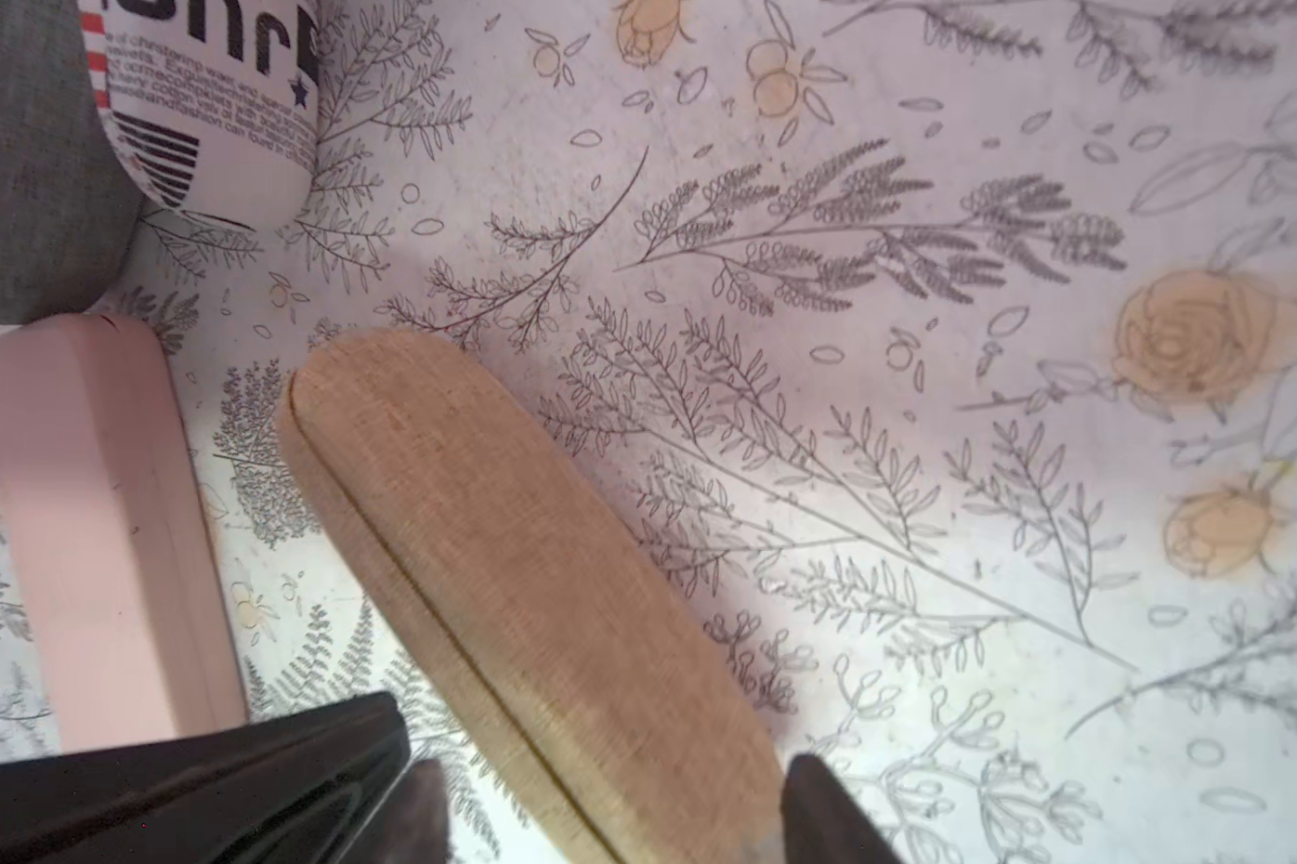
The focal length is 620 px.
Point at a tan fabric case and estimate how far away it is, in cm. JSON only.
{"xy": [581, 675], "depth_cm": 12.9}
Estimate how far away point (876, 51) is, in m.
0.151
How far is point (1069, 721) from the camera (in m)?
0.152
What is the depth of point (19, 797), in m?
0.080
